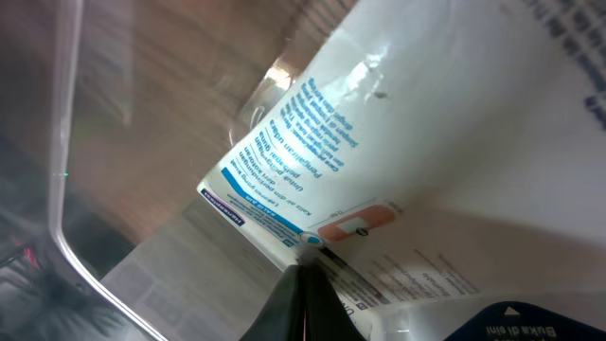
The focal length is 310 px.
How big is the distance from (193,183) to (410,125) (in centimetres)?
10.7

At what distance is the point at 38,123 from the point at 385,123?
0.680 ft

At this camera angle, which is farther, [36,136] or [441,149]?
[36,136]

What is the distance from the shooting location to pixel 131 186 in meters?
0.18

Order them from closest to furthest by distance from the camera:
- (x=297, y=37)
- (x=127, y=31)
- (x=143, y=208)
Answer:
(x=297, y=37), (x=127, y=31), (x=143, y=208)

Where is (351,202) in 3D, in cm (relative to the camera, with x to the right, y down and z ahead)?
(1.7, 1.1, 10.4)

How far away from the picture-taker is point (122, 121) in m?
0.15

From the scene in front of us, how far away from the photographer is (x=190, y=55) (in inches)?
4.43

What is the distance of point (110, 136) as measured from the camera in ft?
0.53

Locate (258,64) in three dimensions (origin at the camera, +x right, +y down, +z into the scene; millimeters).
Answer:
(-14, -35, 104)

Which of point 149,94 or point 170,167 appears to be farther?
point 170,167

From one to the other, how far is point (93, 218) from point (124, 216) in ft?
0.13

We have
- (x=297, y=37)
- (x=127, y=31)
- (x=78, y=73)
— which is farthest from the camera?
(x=78, y=73)

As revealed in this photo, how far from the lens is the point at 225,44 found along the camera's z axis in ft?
0.34

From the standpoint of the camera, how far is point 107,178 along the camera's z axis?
0.19m

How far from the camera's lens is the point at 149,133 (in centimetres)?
14.7

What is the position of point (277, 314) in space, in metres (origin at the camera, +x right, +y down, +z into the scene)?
(-0.005, 0.030, 0.063)

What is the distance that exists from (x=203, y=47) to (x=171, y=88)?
0.03 m

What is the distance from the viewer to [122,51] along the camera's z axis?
0.412 feet

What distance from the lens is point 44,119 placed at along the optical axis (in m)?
0.18

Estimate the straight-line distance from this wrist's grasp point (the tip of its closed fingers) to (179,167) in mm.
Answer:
90

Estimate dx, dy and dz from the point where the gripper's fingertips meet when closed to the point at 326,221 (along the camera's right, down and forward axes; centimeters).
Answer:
(0.9, -1.7, 1.2)

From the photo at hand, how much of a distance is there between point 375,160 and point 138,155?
0.12 m

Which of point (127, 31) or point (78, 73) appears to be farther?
point (78, 73)

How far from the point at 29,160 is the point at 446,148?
0.26 meters

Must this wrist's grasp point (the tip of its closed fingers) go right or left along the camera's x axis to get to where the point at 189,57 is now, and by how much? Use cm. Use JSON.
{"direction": "left", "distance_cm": 4.1}
